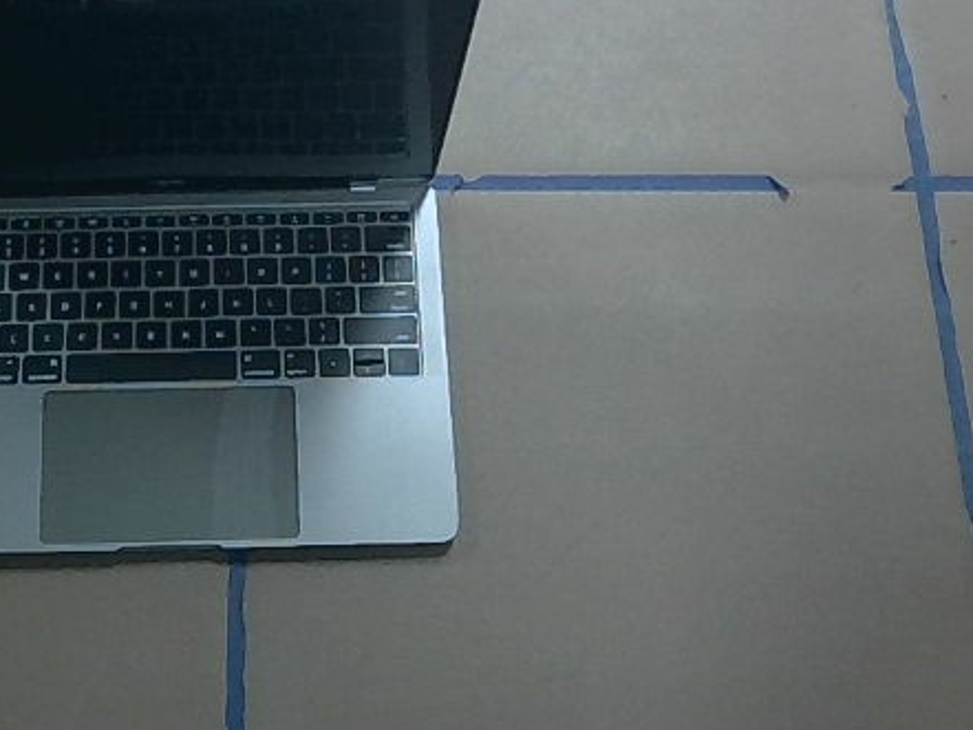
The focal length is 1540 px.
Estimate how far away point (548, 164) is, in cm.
90.1
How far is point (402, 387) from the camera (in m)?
0.843
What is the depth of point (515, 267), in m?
0.884
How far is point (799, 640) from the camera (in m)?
0.803
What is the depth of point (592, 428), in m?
0.849
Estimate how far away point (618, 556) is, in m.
0.821
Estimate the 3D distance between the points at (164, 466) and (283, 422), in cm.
6.8
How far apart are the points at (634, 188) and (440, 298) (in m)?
0.138
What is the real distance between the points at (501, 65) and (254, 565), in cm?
34.1
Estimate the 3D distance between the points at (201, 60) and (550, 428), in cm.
29.4
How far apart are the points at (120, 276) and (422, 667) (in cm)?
27.0
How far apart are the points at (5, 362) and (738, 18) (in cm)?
48.7
